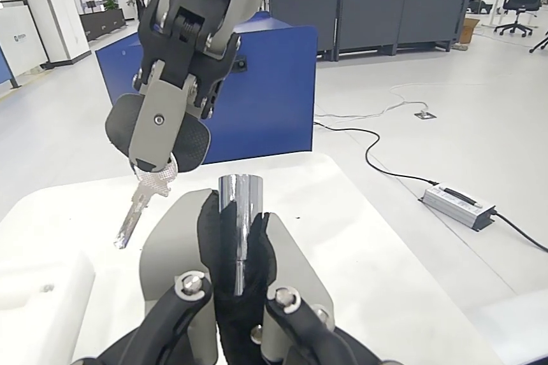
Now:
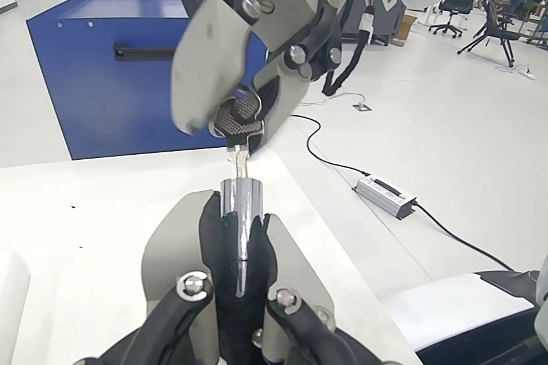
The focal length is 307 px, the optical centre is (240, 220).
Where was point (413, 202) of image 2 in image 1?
[492, 212]
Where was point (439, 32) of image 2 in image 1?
[506, 32]
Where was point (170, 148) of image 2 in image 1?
[225, 159]
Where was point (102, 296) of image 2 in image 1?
hidden
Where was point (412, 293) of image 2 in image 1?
[497, 309]
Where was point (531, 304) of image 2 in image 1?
out of view
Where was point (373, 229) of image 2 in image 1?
[446, 242]
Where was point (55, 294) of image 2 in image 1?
[115, 291]
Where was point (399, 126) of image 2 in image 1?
[469, 132]
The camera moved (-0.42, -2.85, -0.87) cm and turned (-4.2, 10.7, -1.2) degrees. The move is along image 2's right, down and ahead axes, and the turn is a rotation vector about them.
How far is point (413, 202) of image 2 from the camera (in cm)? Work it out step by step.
In image 1: (492, 212)
Lens distortion: too large to triangulate
Depth by eye ≈ 144.3 cm
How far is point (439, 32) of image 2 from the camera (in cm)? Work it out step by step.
In image 1: (506, 32)
Lens distortion: too large to triangulate
Depth by eye ≈ 518.7 cm
